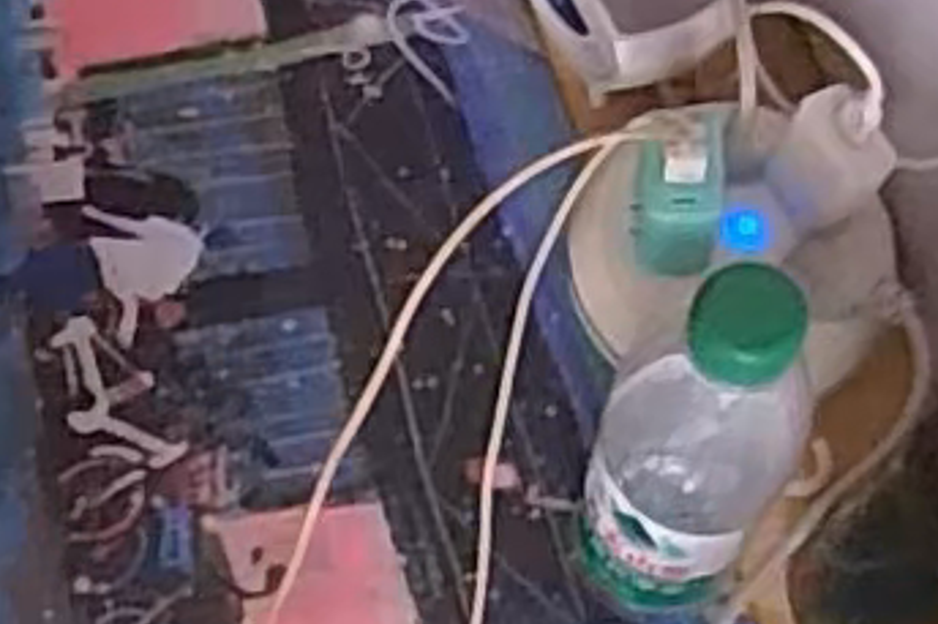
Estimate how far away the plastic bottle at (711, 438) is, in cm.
53.6
